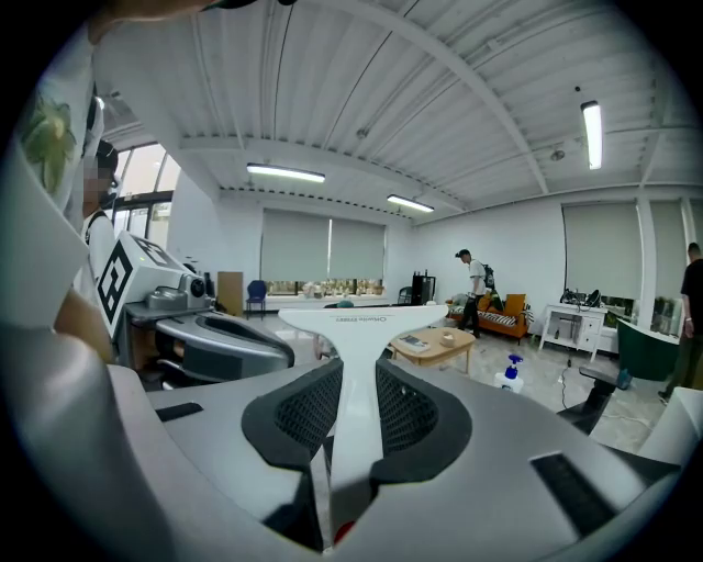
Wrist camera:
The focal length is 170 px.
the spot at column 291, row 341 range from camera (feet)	7.7
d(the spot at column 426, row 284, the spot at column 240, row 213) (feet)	16.5
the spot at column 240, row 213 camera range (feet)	10.9
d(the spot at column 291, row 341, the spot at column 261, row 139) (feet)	9.8
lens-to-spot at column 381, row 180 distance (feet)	9.4
